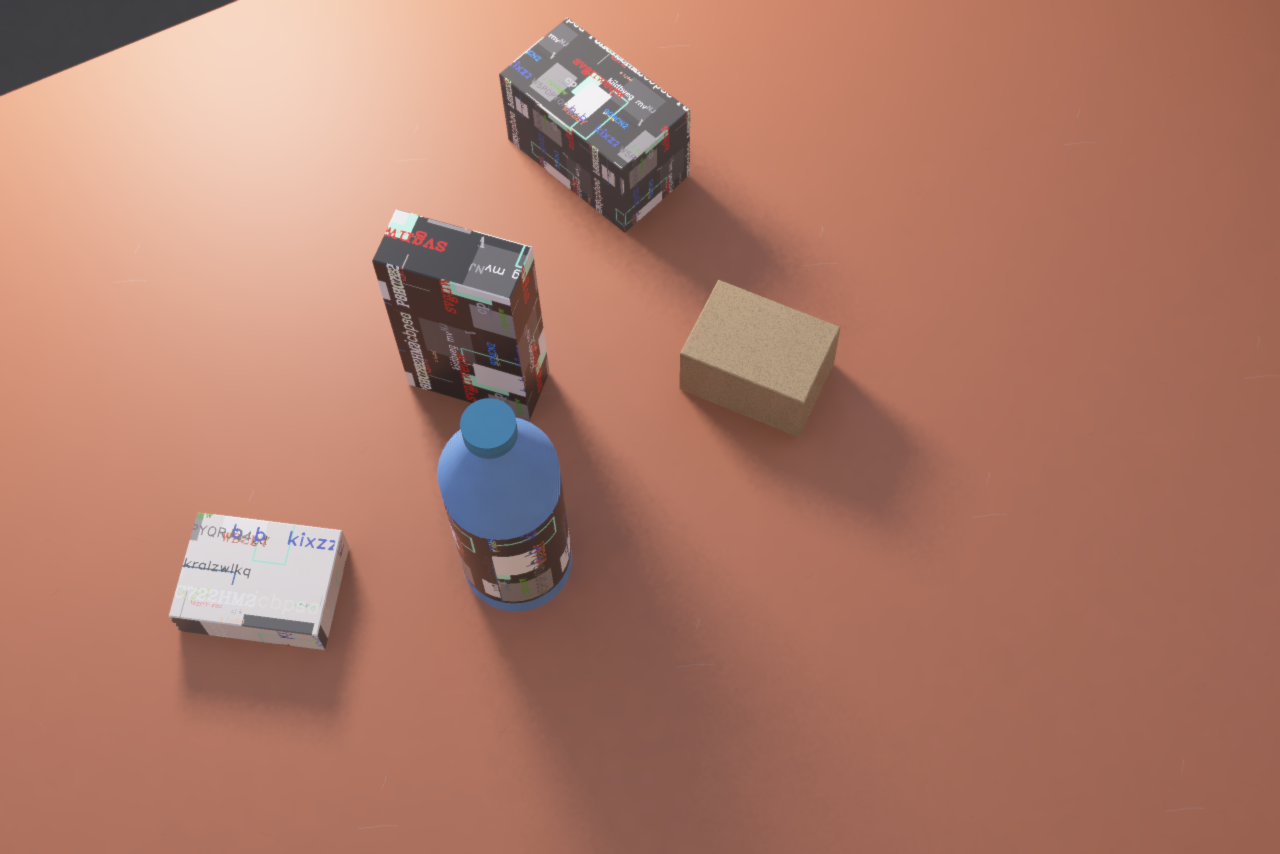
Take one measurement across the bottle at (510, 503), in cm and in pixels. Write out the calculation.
Real span ≈ 6.7 cm
Endpoints: (447, 513), (563, 495)
Span in pixels = √((563 - 447)² + (513 - 495)²) = 117 px
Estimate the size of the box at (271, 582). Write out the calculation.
Real span ≈ 9.8 cm
Endpoints: (181, 570), (338, 591)
Span in pixels = √((338 - 181)² + (591 - 570)²) = 158 px
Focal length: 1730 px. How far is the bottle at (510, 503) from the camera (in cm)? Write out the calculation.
Distance from the camera = focal length × real span / span in pixels = 1730 × 6.7 / 117 = 99.1 cm
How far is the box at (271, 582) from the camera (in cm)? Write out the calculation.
Distance from the camera = focal length × real span / span in pixels = 1730 × 9.8 / 158 = 107.3 cm
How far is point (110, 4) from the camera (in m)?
2.31
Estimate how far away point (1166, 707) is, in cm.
105.1
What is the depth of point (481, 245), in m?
1.02
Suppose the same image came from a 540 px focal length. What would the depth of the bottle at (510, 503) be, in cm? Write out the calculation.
Distance from the camera = focal length × real span / span in pixels = 540 × 6.7 / 117 = 30.9 cm
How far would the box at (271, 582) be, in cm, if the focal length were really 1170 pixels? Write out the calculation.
Distance from the camera = focal length × real span / span in pixels = 1170 × 9.8 / 158 = 72.6 cm
